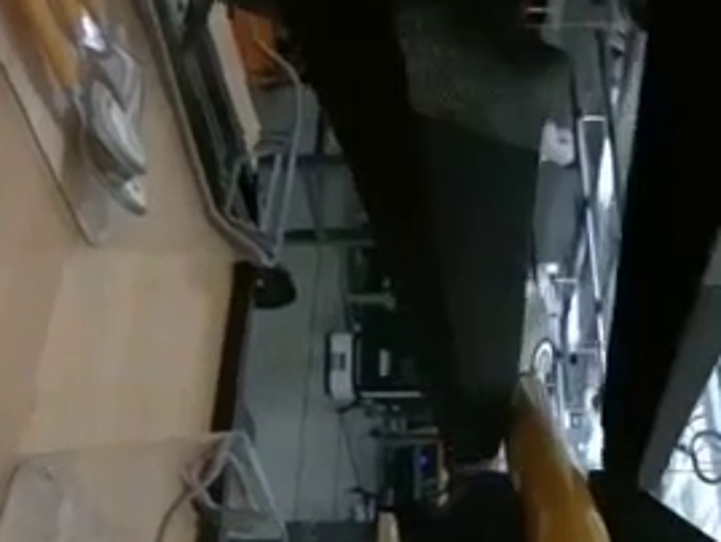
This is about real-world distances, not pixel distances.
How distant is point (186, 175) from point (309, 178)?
135.39 inches

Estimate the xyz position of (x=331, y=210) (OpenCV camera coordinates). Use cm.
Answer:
(-12.5, -27.9, 419.9)

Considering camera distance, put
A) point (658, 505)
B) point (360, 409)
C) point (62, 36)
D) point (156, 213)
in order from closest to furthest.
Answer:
1. point (658, 505)
2. point (62, 36)
3. point (156, 213)
4. point (360, 409)

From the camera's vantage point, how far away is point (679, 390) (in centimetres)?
11.0

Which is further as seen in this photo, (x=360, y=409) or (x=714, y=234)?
(x=360, y=409)

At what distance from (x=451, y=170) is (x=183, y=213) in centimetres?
59.0

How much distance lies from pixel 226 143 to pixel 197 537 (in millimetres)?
329

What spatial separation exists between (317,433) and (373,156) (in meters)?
4.826

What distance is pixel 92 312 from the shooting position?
20.50 inches

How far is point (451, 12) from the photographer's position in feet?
0.388

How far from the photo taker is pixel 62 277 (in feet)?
1.603

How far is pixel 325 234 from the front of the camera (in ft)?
13.854

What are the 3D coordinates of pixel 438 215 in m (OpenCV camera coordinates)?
(0.011, -0.007, 0.116)

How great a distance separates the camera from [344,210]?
4.228 metres

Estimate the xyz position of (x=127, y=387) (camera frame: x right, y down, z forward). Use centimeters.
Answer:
(-14.7, 7.6, 57.1)

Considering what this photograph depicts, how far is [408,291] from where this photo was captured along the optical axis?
118mm

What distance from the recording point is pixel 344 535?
9.490 ft

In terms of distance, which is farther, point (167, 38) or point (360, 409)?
point (360, 409)

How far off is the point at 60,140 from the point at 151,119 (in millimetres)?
141

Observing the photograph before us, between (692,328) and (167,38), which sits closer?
(692,328)

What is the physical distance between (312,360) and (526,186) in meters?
4.982

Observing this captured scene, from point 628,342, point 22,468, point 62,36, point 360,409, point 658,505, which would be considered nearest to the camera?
point 658,505

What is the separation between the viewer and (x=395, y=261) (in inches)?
4.67
